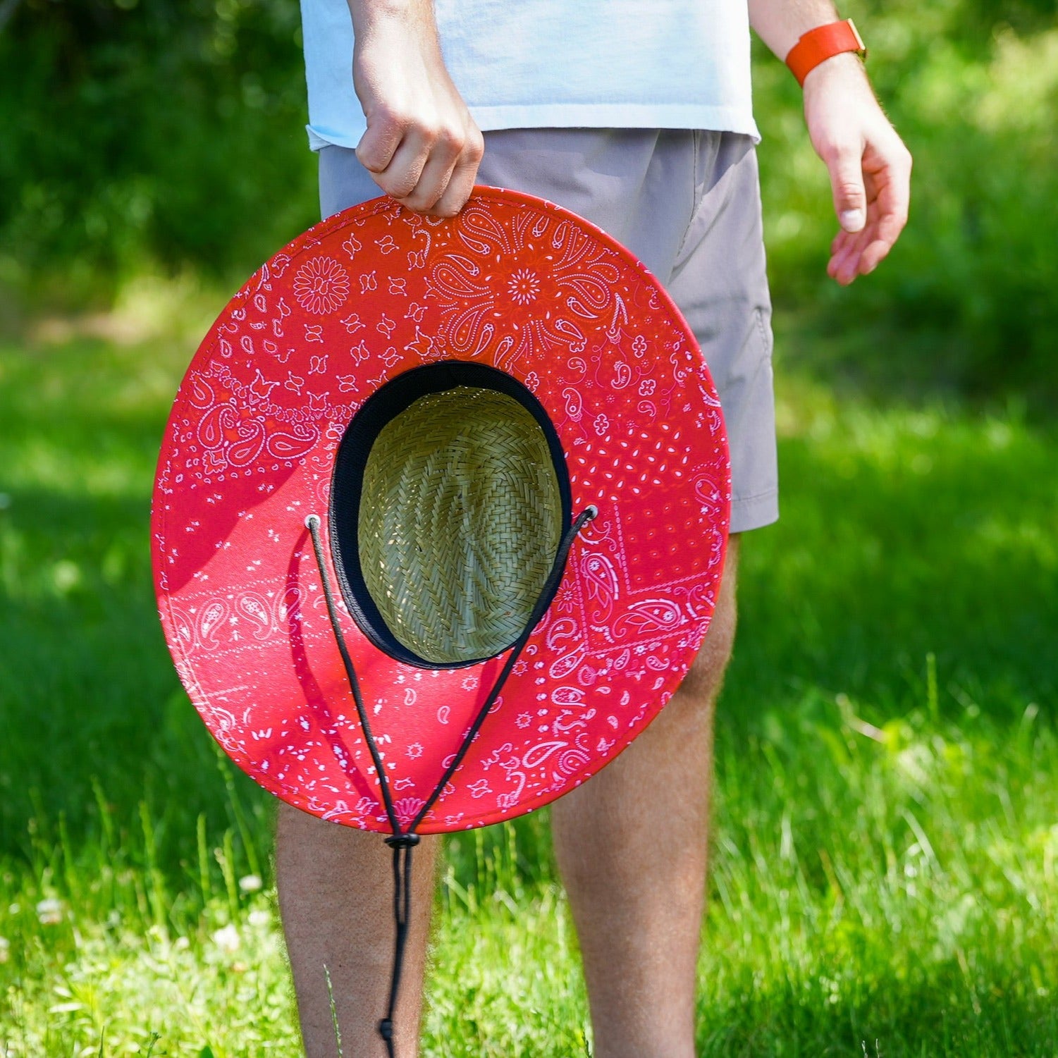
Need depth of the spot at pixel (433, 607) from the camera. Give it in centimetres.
About 168 centimeters from the camera.
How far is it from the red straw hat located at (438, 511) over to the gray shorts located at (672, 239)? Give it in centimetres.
roughly 28 centimeters
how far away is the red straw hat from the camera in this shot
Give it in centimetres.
Maybe 170 centimeters.
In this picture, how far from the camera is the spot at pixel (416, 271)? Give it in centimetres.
159 centimeters from the camera.
